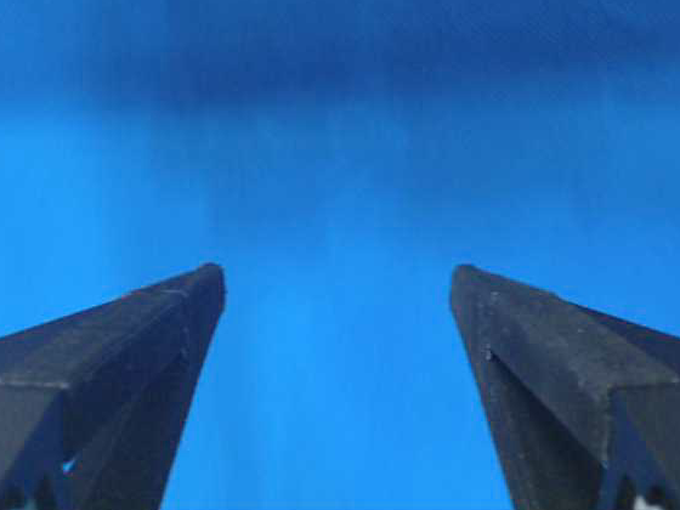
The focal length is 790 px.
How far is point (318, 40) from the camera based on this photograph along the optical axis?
198mm

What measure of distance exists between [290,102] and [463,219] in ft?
0.179

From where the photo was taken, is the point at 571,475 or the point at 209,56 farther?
the point at 209,56

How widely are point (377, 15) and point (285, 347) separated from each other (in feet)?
0.298

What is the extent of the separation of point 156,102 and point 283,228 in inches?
1.80

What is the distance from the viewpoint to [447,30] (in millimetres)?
198

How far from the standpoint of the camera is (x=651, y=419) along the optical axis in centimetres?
8.4

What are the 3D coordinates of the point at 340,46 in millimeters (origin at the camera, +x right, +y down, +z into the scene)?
(0, -52, 198)

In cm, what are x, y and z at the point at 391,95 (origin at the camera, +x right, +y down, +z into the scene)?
(1.3, -4.1, 20.2)

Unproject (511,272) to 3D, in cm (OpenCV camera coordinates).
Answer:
(4.6, 0.5, 21.3)

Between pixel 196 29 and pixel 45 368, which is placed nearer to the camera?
pixel 45 368

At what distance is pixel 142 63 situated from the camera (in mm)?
198

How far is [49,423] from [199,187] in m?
0.127

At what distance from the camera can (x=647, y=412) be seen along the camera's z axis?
85mm

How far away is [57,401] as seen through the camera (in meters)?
0.086

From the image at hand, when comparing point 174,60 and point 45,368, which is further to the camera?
point 174,60

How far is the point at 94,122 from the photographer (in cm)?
20.1

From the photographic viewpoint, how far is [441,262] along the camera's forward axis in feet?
0.697

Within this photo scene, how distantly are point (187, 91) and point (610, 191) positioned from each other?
0.371ft

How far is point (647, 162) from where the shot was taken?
20.8cm
